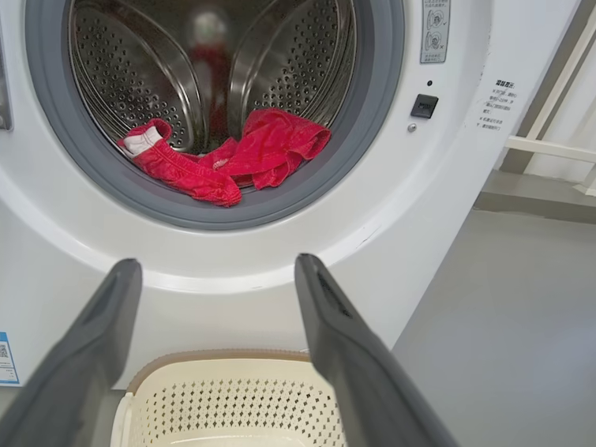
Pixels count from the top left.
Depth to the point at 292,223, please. roughly 0.431 m
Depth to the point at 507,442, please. roughly 0.646 m
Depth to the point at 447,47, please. roughly 0.358 m
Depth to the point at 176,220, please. roughly 0.391 m
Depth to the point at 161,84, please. roughly 0.590 m
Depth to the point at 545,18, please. roughly 0.347 m
